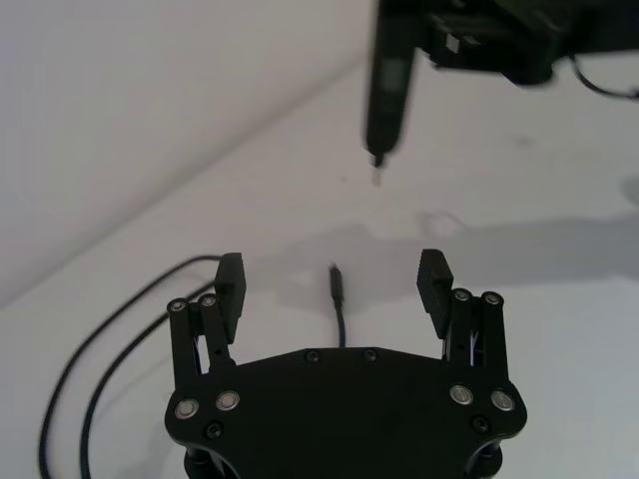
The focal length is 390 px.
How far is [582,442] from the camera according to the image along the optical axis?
0.258 metres

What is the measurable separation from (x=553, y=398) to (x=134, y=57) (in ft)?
1.687

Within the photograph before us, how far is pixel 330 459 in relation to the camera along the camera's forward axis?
0.090 metres

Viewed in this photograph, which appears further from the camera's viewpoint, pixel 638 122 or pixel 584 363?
pixel 638 122

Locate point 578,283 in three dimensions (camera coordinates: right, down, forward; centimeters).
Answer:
(23.3, 3.8, 34.8)

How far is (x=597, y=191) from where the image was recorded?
420mm

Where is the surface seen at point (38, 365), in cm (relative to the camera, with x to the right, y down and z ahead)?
(-30.2, 13.4, 41.9)

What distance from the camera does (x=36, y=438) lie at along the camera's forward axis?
355 millimetres

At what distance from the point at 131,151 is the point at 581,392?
499mm

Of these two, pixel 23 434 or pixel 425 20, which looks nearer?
pixel 425 20

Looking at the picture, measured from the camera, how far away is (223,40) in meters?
0.494

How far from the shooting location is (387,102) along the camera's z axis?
0.200 m

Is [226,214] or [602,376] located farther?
[226,214]

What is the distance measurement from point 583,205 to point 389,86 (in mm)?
327

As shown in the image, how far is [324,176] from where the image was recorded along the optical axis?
0.543 m

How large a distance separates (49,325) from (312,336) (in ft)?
1.049

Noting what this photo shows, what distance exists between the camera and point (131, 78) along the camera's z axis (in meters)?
0.437
